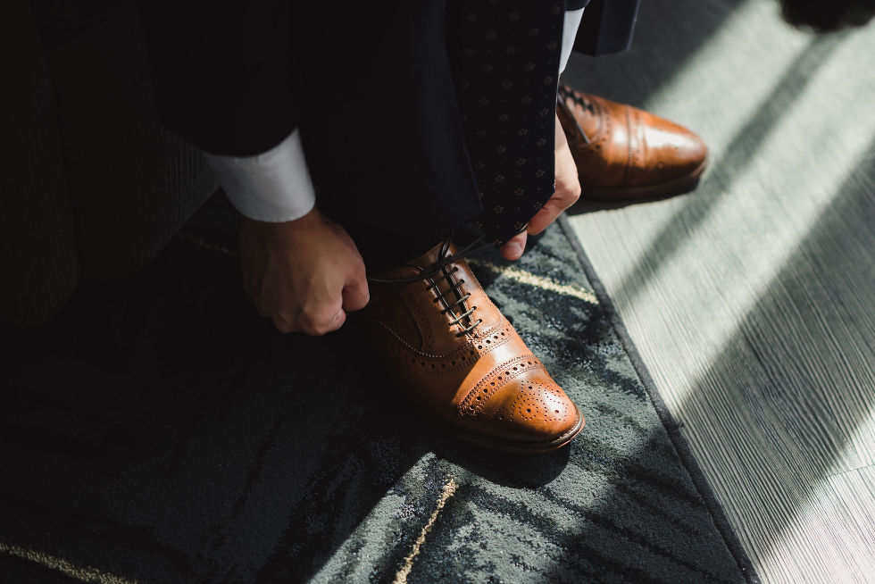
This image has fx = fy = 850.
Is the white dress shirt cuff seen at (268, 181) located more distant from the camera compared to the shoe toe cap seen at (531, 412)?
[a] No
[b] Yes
a

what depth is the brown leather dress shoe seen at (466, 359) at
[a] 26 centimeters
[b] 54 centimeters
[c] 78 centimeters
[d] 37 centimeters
c

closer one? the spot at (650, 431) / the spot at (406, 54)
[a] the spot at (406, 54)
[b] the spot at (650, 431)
a

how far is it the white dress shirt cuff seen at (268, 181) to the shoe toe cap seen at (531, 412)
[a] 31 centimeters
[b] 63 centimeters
a

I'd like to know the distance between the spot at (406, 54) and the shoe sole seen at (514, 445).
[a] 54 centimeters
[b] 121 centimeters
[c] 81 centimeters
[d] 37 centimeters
d

